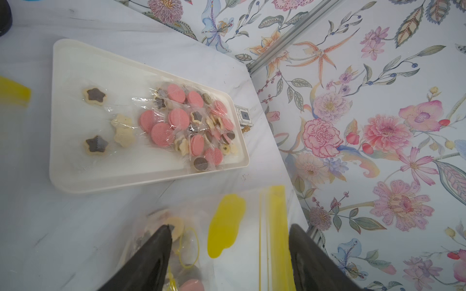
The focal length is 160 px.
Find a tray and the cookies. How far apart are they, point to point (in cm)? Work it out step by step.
Tray: pixel (75, 181), depth ≈ 21.1 cm
Cookies: pixel (176, 126), depth ≈ 31.6 cm
Offset across the image ≈ 12.3 cm
Depth offset = 31.6 - 21.1 = 10.5 cm
Total distance = √(offset across the image² + depth offset²) = √(12.3² + 10.5²) = 16.2 cm
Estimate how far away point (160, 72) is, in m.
0.36
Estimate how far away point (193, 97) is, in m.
0.38
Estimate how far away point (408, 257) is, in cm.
51.8
